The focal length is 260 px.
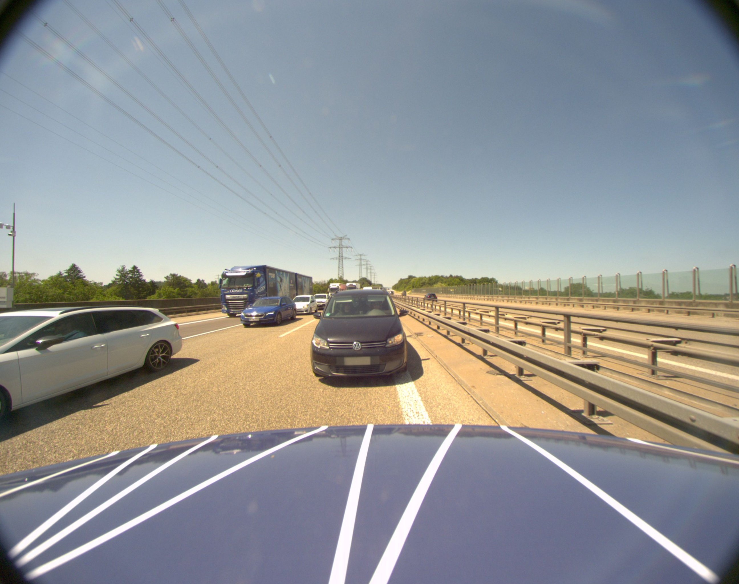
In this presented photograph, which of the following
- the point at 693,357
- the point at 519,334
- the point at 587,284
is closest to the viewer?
the point at 693,357

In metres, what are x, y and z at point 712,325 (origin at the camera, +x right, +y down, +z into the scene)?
(19.40, 1.73, 14.75)

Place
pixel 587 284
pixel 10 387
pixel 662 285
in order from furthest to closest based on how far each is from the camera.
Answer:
pixel 587 284
pixel 662 285
pixel 10 387

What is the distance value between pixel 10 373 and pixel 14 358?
239mm

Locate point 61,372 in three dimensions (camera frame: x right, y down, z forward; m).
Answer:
(-4.45, 1.11, 3.72)

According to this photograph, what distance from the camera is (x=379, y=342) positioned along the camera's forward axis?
4.41m

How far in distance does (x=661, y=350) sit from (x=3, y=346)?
1043 centimetres

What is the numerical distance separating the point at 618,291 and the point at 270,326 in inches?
1245

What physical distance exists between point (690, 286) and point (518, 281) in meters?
23.7

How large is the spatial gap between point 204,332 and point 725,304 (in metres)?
32.1

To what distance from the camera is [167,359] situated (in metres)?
5.72

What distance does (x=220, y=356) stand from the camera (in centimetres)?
728

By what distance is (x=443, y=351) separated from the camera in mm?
6792

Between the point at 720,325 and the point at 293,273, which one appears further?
the point at 293,273

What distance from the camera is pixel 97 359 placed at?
4239 mm

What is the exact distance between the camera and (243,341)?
9.53 m

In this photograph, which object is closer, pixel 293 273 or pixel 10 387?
pixel 10 387

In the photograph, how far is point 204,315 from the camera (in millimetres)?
22454

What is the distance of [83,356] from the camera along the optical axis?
13.3 ft

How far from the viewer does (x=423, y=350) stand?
719cm

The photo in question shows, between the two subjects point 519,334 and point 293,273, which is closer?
point 519,334

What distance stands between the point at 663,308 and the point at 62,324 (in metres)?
31.9

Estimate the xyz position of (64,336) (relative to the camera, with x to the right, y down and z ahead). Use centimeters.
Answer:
(-484, 66, 410)
